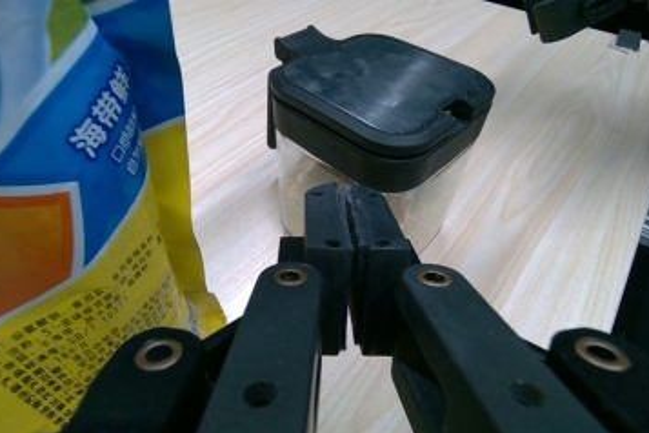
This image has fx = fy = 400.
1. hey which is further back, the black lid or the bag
black lid
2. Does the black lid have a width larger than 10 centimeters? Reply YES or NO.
NO
